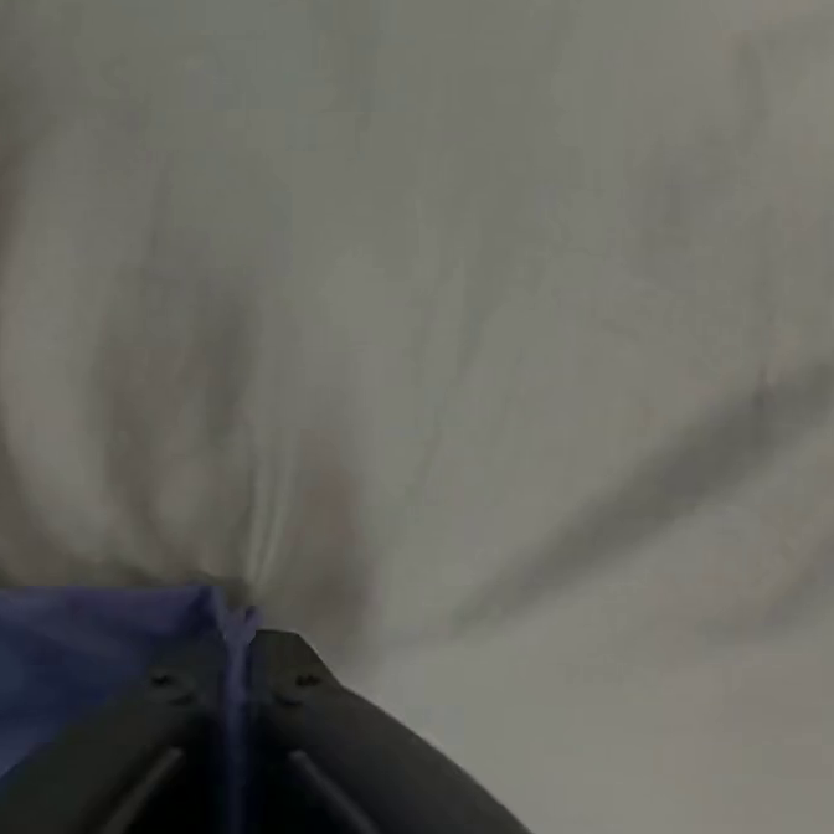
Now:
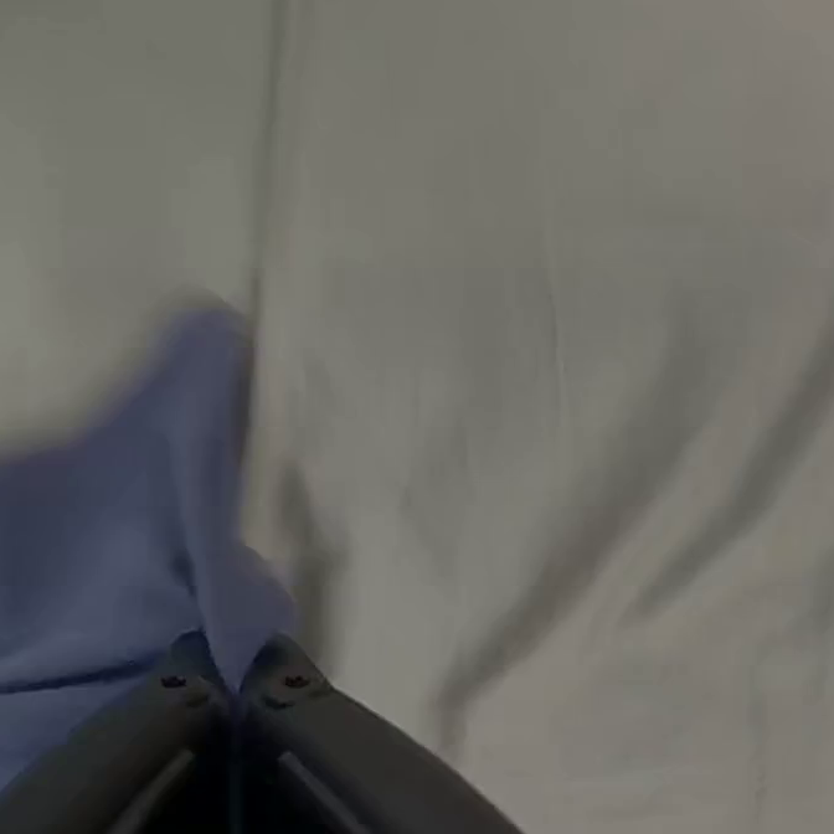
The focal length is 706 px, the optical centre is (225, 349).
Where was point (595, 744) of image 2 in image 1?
[547, 175]
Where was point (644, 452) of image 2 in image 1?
out of view
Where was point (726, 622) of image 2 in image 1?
[713, 140]
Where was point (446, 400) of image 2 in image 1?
out of view
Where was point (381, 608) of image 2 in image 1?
out of view
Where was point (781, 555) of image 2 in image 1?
[772, 123]
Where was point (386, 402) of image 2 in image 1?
out of view
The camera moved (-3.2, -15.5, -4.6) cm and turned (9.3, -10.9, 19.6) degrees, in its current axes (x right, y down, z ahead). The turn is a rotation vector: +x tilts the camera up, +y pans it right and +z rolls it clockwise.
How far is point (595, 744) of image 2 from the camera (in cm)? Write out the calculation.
Same point in image 1: (547, 175)
Lens distortion: too large to triangulate
Depth ≈ 16.8 cm
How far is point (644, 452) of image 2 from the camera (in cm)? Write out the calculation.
Same point in image 1: out of view, so can't triangulate
Depth ≈ 20.0 cm
